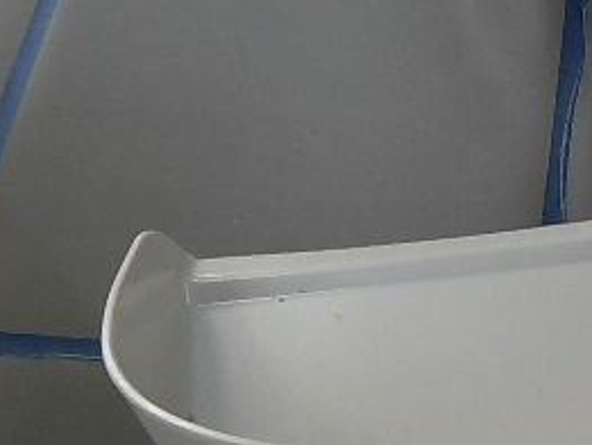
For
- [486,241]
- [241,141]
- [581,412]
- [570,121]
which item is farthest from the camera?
[241,141]

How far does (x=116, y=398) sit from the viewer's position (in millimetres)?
409

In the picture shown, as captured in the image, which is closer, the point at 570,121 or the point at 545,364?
the point at 545,364

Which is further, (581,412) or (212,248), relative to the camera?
(212,248)

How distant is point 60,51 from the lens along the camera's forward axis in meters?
0.504

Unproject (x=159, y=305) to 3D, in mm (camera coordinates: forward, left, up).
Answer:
(274, 34, -21)

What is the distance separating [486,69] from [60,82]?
19.1 cm

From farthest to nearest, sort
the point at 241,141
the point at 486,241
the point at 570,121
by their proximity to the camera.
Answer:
the point at 241,141
the point at 570,121
the point at 486,241

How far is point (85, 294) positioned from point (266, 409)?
0.191 m

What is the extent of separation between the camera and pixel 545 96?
42.1 centimetres

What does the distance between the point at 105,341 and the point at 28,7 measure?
32.3cm

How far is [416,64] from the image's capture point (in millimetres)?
447

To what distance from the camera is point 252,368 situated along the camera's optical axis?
26.9 centimetres

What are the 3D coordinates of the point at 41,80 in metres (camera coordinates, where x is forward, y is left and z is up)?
(0.498, 0.111, 0.062)

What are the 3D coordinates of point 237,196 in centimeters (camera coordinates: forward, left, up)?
(43.9, 2.3, 1.0)

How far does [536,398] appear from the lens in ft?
0.809

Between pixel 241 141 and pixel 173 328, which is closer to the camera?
pixel 173 328

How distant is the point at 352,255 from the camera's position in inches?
10.97

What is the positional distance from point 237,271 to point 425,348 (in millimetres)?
55

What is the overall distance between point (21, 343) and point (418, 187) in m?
0.167

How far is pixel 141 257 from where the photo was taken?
27.5 centimetres

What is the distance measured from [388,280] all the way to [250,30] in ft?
0.757

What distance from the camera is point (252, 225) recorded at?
1.409 ft
